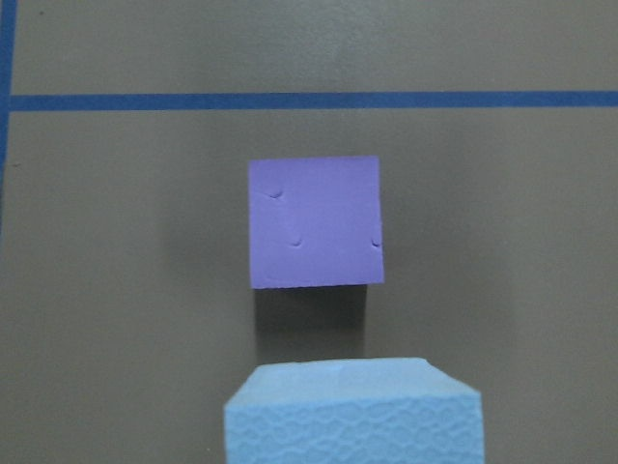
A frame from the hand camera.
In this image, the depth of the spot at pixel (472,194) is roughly twenty-six centimetres.
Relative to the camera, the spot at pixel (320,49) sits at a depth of twenty-seven centimetres.
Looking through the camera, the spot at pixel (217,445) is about twenty-five centimetres away.
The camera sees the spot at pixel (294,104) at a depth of twenty-seven centimetres.
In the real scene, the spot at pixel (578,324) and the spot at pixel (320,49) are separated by twenty-two centimetres, point to point.
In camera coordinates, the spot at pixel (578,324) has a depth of twenty-six centimetres.
